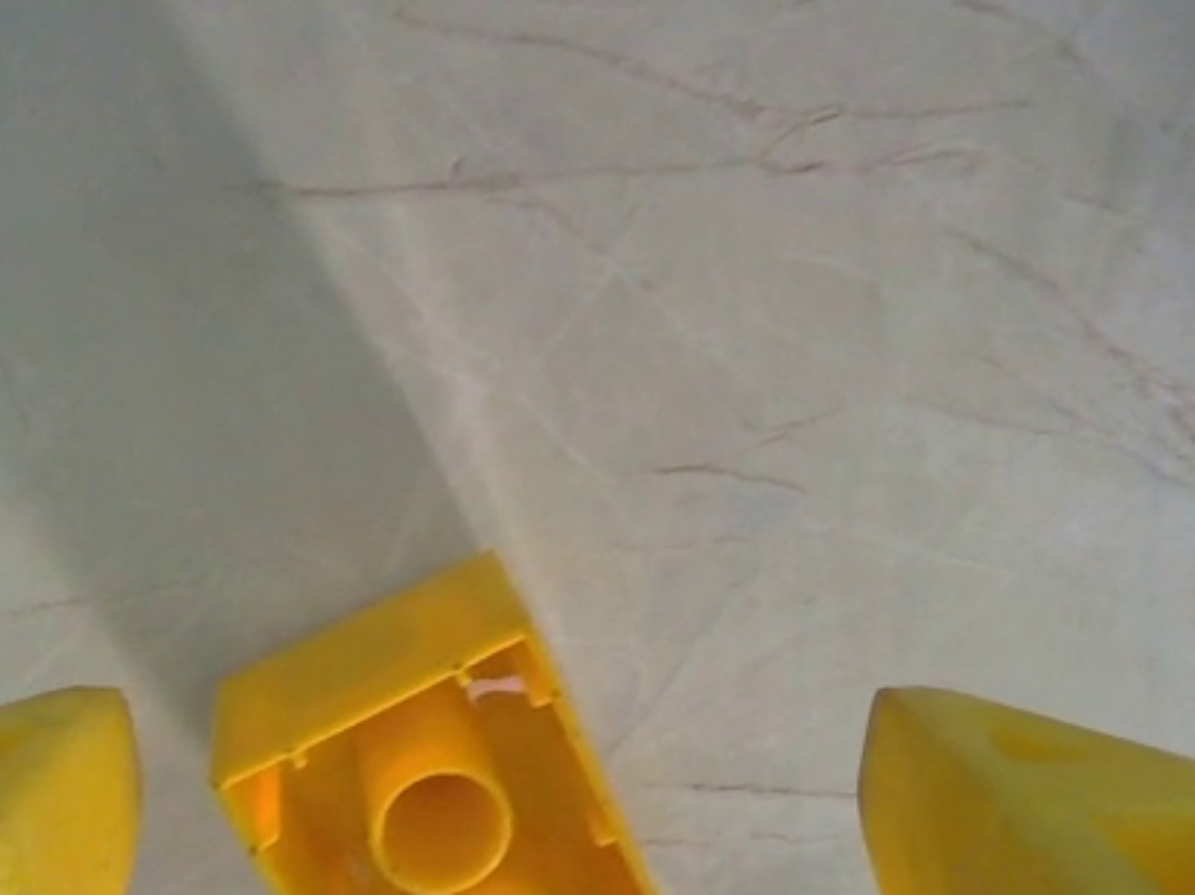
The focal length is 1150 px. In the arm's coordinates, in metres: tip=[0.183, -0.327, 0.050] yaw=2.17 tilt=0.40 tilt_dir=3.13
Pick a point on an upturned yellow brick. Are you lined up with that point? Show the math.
Upturned yellow brick: pixel (421, 797)
Going straight down, the gripper lands at: (463, 679)
Offset right in the image: about -0.003 m
Offset up in the image: about -0.012 m
Image right, in the arm's axes = (cos(yaw), sin(yaw)) = (cos(2.17), sin(2.17)) = (-0.564, 0.826)
Image up, in the arm's axes = (-sin(yaw), cos(yaw)) = (-0.826, -0.564)
Move = offset right * image right + offset up * image up = -0.003 * (-0.564, 0.826) + (-0.012) * (-0.826, -0.564) = (0.012, 0.004) m
Goal = tip + move = (0.183, -0.327) + (0.012, 0.004) = (0.195, -0.323) m
Distance to move = sqrt(0.012^2 + 0.004^2) = 0.013 m
Lined up (within 0.02 m)? 0.013 < 0.02, so yes
